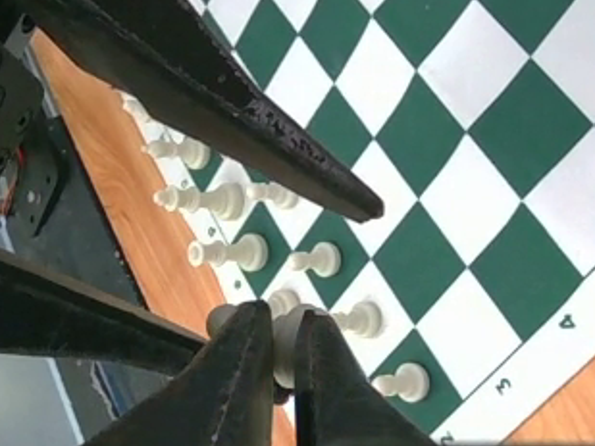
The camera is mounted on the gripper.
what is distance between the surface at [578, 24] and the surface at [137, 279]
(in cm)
Going straight from the surface at [578, 24] to the surface at [137, 279] covers 32 centimetres.
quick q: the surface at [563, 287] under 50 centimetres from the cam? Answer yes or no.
Yes.
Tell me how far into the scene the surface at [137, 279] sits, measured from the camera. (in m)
The depth of the surface at [137, 279] is 0.52 metres.
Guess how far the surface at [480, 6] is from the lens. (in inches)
Looking through the camera, the surface at [480, 6] is about 12 inches away.
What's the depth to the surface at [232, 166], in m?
Measured from the camera, the surface at [232, 166] is 0.44 metres away.
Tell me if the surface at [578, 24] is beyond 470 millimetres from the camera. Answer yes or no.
No.
